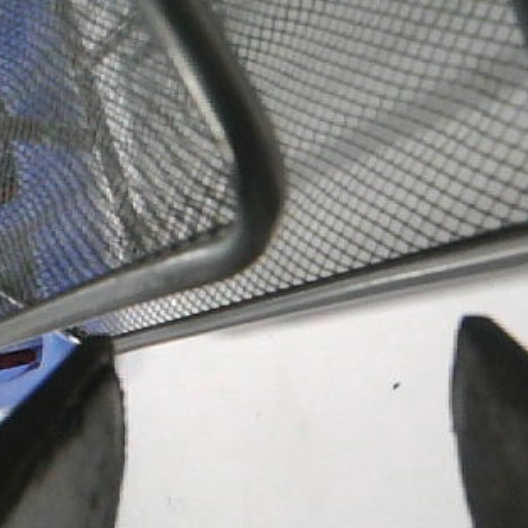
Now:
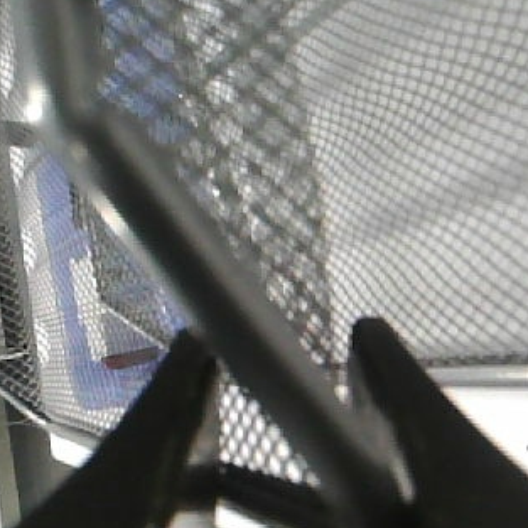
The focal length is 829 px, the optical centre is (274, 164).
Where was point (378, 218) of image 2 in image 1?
hidden
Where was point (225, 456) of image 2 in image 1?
moved
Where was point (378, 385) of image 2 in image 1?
on the gripper
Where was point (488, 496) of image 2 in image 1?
on the gripper
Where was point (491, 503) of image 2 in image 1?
on the gripper
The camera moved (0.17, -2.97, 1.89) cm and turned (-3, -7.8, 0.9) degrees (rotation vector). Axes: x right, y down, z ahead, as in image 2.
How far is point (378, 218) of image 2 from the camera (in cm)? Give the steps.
Match in image 1: hidden, so can't triangulate
Depth: about 26.1 cm
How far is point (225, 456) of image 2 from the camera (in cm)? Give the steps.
Match in image 1: it moved, so can't triangulate
Depth: about 8.7 cm
